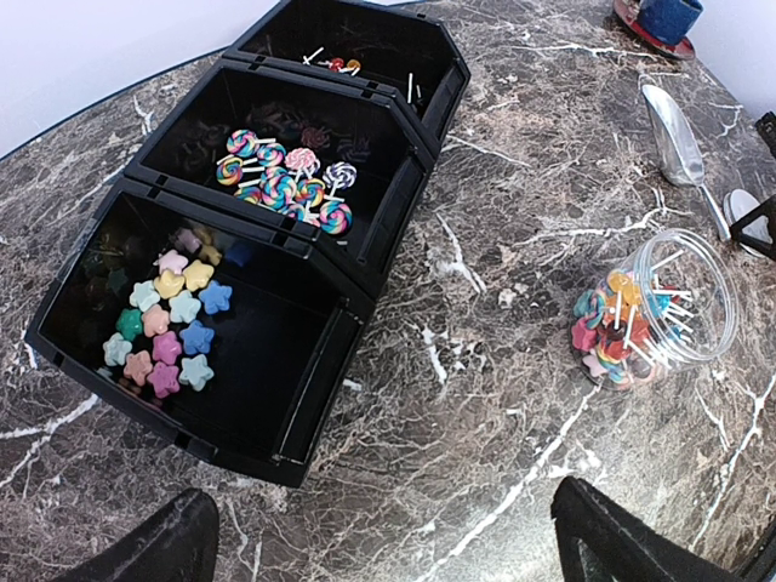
Input: Give me the fingertip distance to the black tray located at (289, 332).
Output: It measures 191 millimetres.
Input: Do I correct left or right to get aligned with the metal scoop located at (677, 146)?
Output: Hmm, right.
Input: How far must the jaws travel forward to reach the level of the metal scoop located at (677, 146)?
Output: I'd say 283 millimetres.
